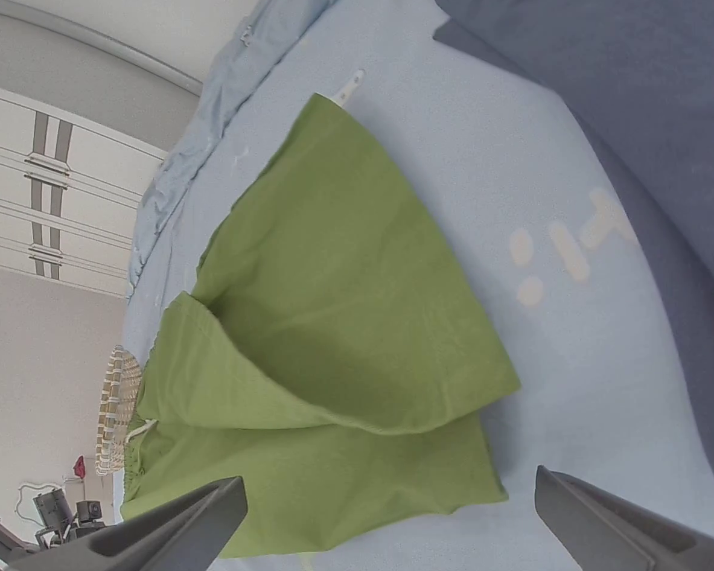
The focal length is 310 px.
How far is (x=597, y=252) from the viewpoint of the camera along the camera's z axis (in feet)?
0.303

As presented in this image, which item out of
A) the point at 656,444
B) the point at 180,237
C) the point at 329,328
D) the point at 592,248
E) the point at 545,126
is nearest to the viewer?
the point at 656,444

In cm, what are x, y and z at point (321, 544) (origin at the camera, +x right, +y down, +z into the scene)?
(-1.9, 12.2, 11.8)

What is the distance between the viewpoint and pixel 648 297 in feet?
0.249

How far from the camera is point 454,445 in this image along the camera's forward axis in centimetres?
10.0

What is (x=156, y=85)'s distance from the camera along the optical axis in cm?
129.7

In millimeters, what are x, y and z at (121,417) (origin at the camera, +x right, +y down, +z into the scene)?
(-431, 223, 457)

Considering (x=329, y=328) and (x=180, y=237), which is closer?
(x=329, y=328)

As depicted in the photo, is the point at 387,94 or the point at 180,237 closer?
the point at 387,94

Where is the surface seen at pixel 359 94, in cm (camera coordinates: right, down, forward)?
(0.0, -16.3, 24.9)

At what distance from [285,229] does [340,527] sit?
19.4cm

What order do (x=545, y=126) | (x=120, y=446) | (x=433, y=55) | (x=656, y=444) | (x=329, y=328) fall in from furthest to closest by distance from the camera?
(x=120, y=446) → (x=433, y=55) → (x=329, y=328) → (x=545, y=126) → (x=656, y=444)

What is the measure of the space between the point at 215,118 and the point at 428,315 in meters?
0.692

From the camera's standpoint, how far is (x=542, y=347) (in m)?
0.097

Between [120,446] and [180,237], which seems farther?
[180,237]

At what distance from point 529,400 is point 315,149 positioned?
0.204 m

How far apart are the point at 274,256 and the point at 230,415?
0.116 metres

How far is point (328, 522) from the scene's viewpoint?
121mm

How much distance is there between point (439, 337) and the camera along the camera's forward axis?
0.384 ft

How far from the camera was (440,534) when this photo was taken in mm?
98

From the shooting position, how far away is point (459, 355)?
0.109m

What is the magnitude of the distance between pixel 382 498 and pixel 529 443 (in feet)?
0.203

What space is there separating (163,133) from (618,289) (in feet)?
5.432
